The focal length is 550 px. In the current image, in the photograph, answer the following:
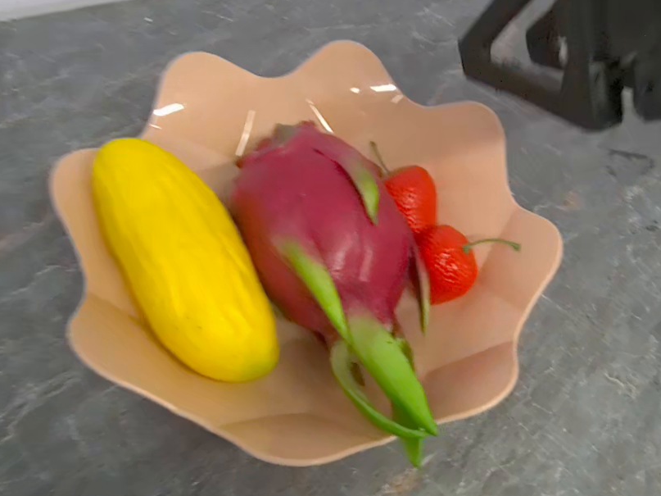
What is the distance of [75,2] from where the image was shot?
491 mm

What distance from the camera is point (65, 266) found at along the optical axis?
358 mm

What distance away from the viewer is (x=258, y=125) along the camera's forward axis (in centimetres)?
37.5

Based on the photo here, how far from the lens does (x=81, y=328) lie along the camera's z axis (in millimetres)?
260

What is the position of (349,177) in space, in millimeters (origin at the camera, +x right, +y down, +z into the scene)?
(12, -31, 283)

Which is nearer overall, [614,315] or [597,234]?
[614,315]

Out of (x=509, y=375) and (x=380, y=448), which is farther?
(x=380, y=448)

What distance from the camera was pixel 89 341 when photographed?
0.835 ft

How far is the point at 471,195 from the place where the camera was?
347 millimetres

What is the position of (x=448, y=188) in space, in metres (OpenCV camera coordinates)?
(0.079, -0.036, 0.359)

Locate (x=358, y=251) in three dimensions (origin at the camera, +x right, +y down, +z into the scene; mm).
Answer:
(16, 2, 272)

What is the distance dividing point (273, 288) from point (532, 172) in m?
0.24

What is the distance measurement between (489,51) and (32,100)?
325 millimetres

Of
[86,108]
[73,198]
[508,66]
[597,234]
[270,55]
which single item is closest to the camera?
[508,66]

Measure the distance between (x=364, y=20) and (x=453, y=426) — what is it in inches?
13.54

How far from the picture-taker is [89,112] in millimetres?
427

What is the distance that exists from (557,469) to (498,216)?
0.478 feet

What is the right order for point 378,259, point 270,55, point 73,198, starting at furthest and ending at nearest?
1. point 270,55
2. point 73,198
3. point 378,259

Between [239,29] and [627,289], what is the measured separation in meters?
0.35

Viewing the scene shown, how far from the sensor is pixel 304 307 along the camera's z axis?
274 millimetres

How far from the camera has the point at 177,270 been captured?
10.36 inches

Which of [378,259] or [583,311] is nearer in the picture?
[378,259]

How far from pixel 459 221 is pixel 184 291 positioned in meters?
0.17
